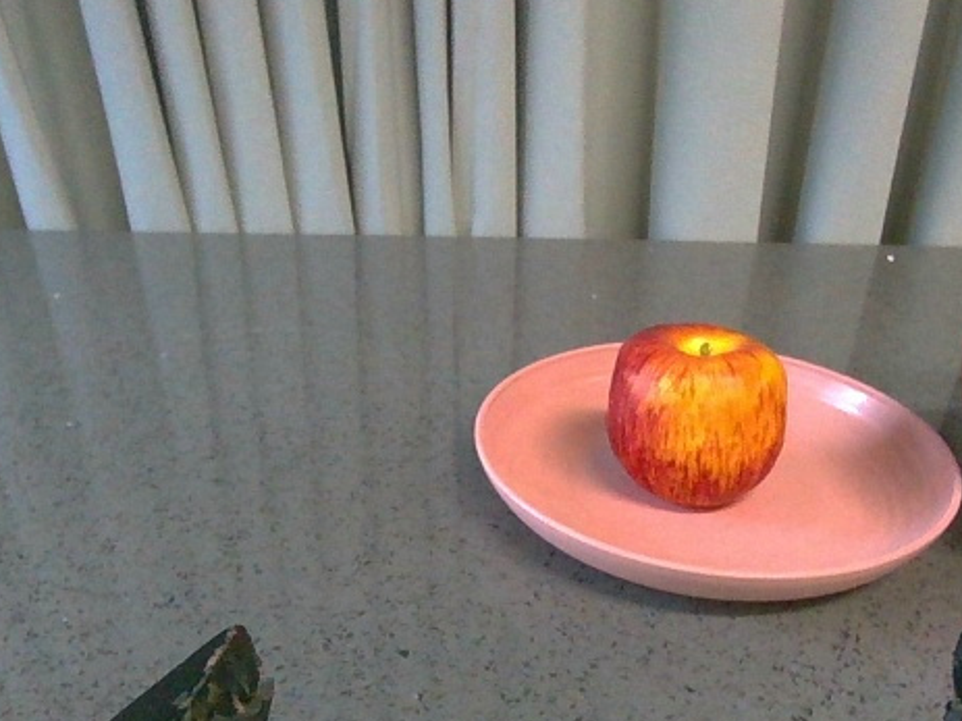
If we cropped this photo down to only its right half, would the part of the plate @ 830,524 still be in it?
yes
If only the apple can be moved, which way, left or right, should it go in the camera image to line up with the gripper?
left
Would someone who claims the apple lies left of the image centre be mistaken?
yes
A puck slides from the plate @ 830,524 horizontally toward the right border of the image. Will it go over the image's central vertical line?
no
